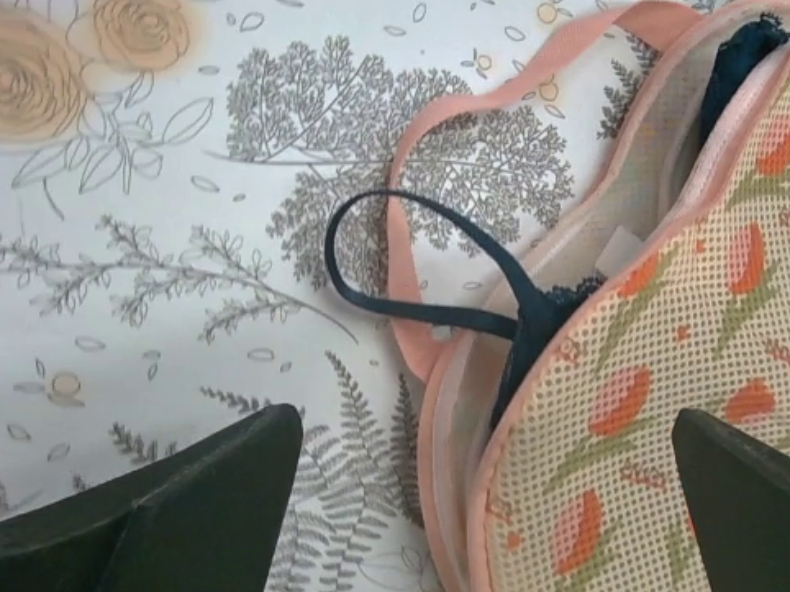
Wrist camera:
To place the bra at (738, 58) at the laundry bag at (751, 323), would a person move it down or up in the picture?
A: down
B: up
A: down
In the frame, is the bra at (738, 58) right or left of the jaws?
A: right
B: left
A: right
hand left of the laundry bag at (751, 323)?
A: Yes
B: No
A: Yes
